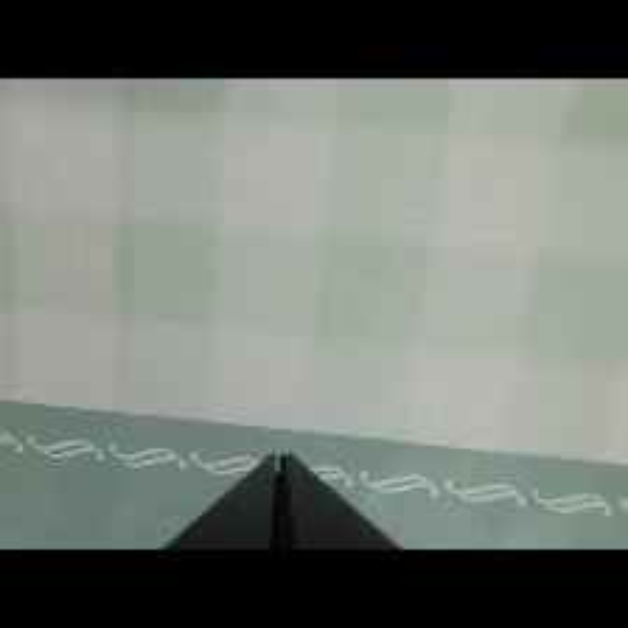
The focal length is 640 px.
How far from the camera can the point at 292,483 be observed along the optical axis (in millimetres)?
169

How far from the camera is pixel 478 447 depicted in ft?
0.892

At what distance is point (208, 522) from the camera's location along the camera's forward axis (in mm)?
142

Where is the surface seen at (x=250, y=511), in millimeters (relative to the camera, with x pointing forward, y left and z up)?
(149, 5, -38)

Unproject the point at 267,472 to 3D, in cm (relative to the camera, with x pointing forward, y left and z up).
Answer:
(17.8, 0.1, -3.4)

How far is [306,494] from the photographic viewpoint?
0.160 m

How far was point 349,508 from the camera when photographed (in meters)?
0.151

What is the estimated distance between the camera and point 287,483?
0.559 ft

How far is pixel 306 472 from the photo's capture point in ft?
0.583

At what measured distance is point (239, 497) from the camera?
158mm

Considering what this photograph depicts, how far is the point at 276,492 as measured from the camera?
0.555 ft
